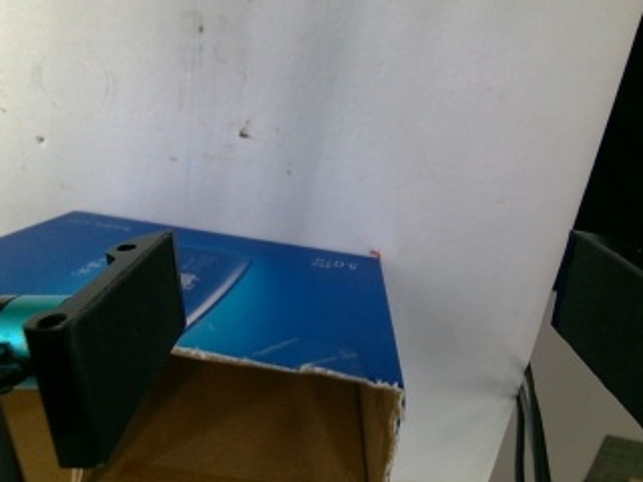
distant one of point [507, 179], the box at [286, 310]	Point [507, 179].
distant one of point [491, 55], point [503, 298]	Point [503, 298].
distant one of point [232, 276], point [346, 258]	Point [346, 258].
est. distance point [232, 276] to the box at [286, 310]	5 centimetres.
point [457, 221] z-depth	34 centimetres.
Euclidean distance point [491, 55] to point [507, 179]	9 centimetres.
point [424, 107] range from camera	31 centimetres.
